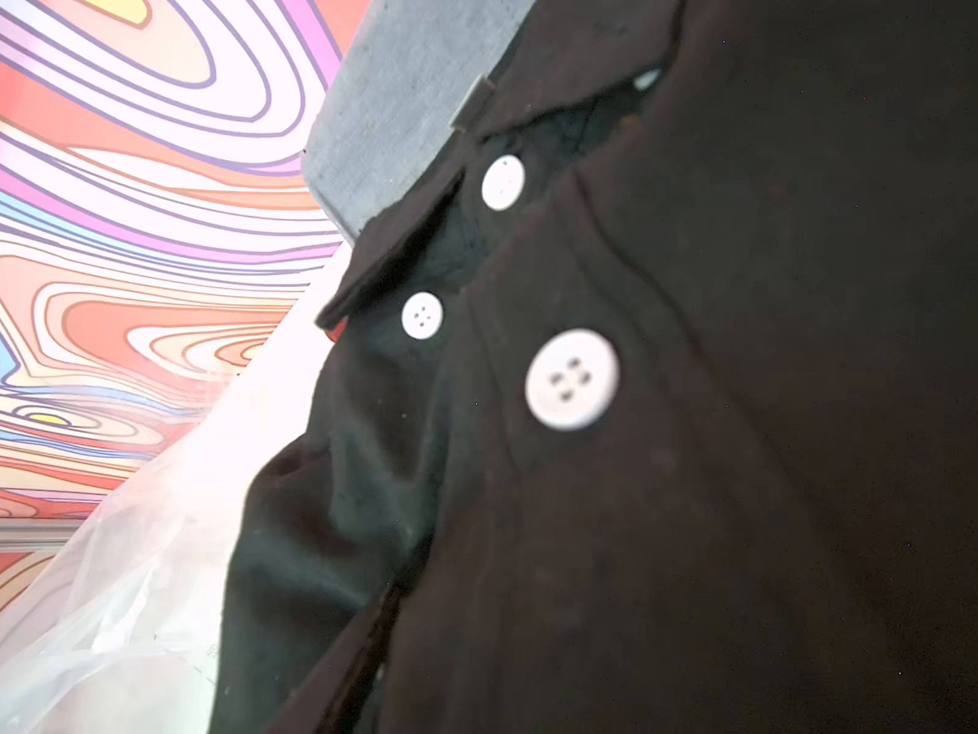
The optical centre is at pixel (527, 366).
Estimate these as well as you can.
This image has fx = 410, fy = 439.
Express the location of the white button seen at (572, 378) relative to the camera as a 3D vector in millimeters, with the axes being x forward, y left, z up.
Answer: 61, -9, -2
